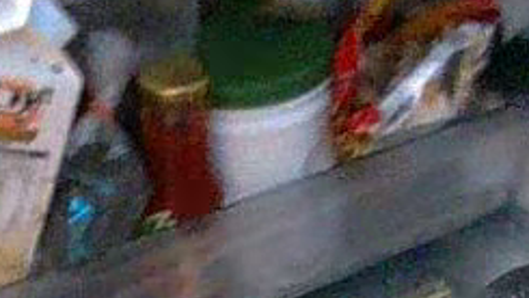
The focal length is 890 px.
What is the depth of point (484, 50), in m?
0.520
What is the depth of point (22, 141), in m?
0.438
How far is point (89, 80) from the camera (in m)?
0.478
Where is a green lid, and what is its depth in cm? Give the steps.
Position in the image: (262, 61)
Opposite edges: (199, 57), (333, 49)
Span in the image = sqrt((333 - 199)^2 + (57 - 49)^2) = 134 px
Actual span ≈ 7.9 cm
Distance from the camera = focal length * actual span / span in the image = 890 * 7.9 / 134 = 52.5 cm
